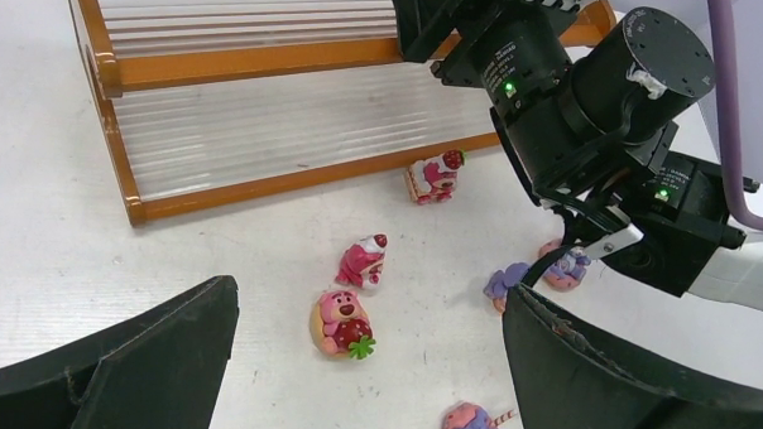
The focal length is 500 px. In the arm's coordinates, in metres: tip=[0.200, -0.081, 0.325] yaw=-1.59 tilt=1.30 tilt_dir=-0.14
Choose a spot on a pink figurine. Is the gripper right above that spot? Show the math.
Pink figurine: pixel (431, 178)
Where the gripper would land: (234, 381)
Error right in the picture: about 0.170 m
Error up in the picture: about 0.211 m
Picture right, in the arm's axes = (cos(yaw), sin(yaw)) = (cos(-1.59), sin(-1.59)) = (-0.019, -1.000)
Picture up, in the arm's axes = (-sin(yaw), cos(yaw)) = (1.000, -0.019)
Move = error right * picture right + error up * picture up = 0.170 * (-0.019, -1.000) + 0.211 * (1.000, -0.019) = (0.208, -0.174) m
Target = tip + move = (0.200, -0.081) + (0.208, -0.174) = (0.408, -0.255) m
Distance to move = sqrt(0.208^2 + (-0.174)^2) = 0.271 m
Lined up (within 0.02 m)? 0.271 >= 0.02, so no
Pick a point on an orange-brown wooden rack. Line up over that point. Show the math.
Orange-brown wooden rack: pixel (114, 76)
Where the gripper would land: (234, 381)
Error right in the picture: about -0.111 m
Error up in the picture: about 0.159 m
Picture right, in the arm's axes = (cos(yaw), sin(yaw)) = (cos(-1.59), sin(-1.59)) = (-0.019, -1.000)
Picture up, in the arm's axes = (-sin(yaw), cos(yaw)) = (1.000, -0.019)
Move = error right * picture right + error up * picture up = -0.111 * (-0.019, -1.000) + 0.159 * (1.000, -0.019) = (0.161, 0.108) m
Target = tip + move = (0.200, -0.081) + (0.161, 0.108) = (0.361, 0.027) m
Distance to move = sqrt(0.161^2 + 0.108^2) = 0.194 m
Lined up already (within 0.02 m)? 0.194 >= 0.02, so no
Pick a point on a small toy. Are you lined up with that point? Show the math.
Small toy: pixel (341, 326)
Where the gripper would land: (234, 381)
Error right in the picture: about 0.079 m
Error up in the picture: about 0.047 m
Picture right, in the arm's axes = (cos(yaw), sin(yaw)) = (cos(-1.59), sin(-1.59)) = (-0.019, -1.000)
Picture up, in the arm's axes = (-sin(yaw), cos(yaw)) = (1.000, -0.019)
Move = error right * picture right + error up * picture up = 0.079 * (-0.019, -1.000) + 0.047 * (1.000, -0.019) = (0.045, -0.080) m
Target = tip + move = (0.200, -0.081) + (0.045, -0.080) = (0.245, -0.161) m
Distance to move = sqrt(0.045^2 + (-0.080)^2) = 0.092 m
Lined up (within 0.02 m)? 0.092 >= 0.02, so no
